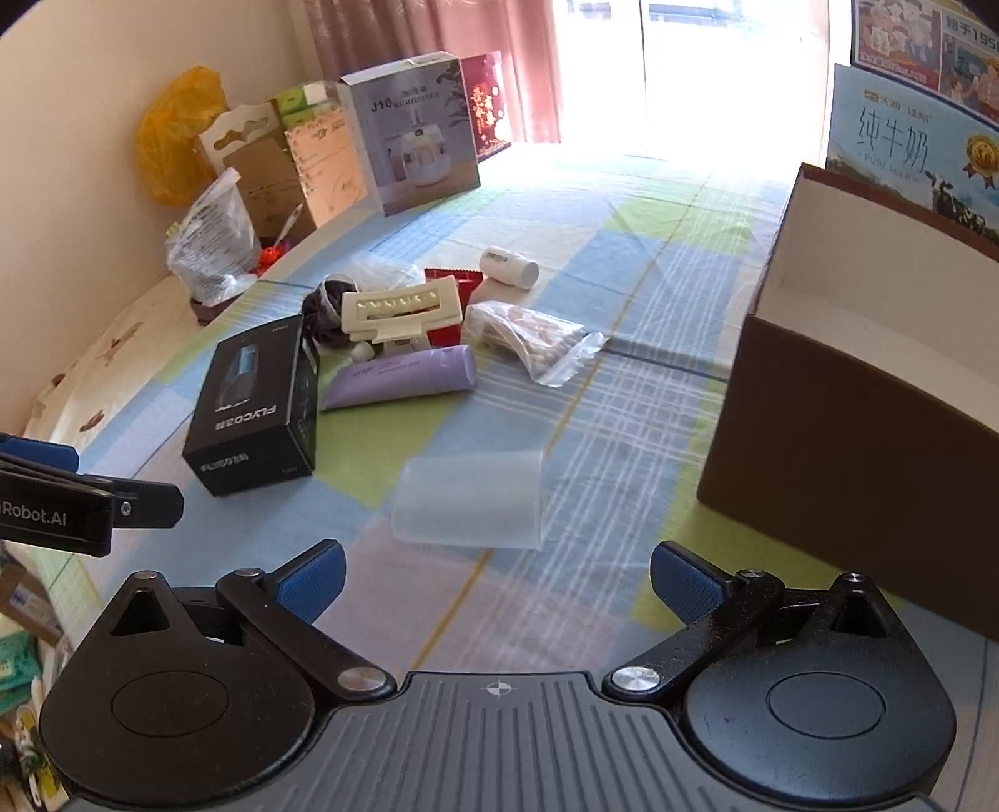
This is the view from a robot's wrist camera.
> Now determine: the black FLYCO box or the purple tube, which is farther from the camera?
The purple tube
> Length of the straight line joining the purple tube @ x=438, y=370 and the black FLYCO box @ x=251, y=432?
Approximately 120 millimetres
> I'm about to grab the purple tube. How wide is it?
Approximately 28 millimetres
